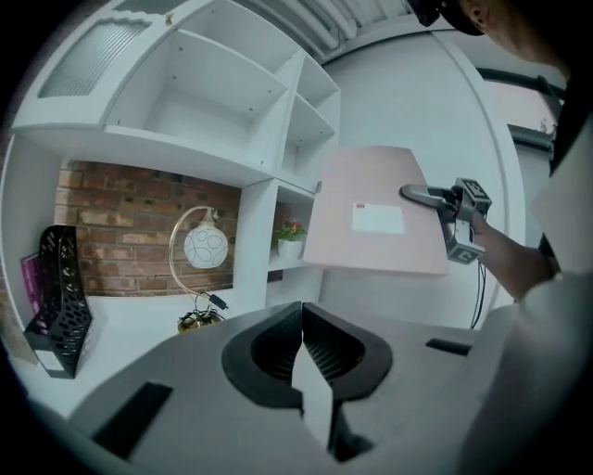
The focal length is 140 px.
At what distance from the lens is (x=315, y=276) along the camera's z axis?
1.923 ft

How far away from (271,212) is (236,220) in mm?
311

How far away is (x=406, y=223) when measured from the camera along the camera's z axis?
0.191 meters

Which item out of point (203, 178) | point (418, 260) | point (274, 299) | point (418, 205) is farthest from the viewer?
point (274, 299)

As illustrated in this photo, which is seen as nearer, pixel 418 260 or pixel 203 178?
pixel 418 260

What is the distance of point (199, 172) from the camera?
353mm

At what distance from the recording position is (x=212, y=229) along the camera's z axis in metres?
0.374

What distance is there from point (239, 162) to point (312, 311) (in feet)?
1.102

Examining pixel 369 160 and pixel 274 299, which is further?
pixel 274 299

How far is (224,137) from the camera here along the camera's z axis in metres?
0.429

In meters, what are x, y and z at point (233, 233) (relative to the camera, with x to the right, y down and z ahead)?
(-0.293, -0.015, 0.600)

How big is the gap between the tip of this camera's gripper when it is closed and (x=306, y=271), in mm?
519

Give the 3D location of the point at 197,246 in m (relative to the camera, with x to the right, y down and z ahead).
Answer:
(-0.269, 0.026, 0.331)

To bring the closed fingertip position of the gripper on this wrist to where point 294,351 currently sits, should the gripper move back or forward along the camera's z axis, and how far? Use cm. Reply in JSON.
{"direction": "back", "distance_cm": 2.2}

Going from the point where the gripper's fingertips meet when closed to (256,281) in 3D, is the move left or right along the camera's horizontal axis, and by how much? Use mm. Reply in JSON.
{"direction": "left", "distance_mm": 135}

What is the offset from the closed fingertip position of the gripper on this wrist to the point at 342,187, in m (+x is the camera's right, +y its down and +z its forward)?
(0.078, -0.147, 0.145)

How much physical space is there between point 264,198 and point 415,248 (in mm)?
368

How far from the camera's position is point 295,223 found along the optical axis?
1.615 feet

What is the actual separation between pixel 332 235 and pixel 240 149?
0.516 meters

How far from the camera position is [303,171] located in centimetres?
64.7

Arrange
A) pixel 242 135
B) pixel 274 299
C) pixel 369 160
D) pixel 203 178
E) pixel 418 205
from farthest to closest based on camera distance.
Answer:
1. pixel 274 299
2. pixel 242 135
3. pixel 203 178
4. pixel 369 160
5. pixel 418 205

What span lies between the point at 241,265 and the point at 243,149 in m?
0.454

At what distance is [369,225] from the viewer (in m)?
0.206

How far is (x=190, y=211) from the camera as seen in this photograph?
307mm

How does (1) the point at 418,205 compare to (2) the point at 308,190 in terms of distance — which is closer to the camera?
(1) the point at 418,205

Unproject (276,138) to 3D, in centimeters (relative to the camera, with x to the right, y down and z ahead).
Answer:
(-6.1, -28.0, 35.1)

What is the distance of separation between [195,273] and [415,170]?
78.6 centimetres
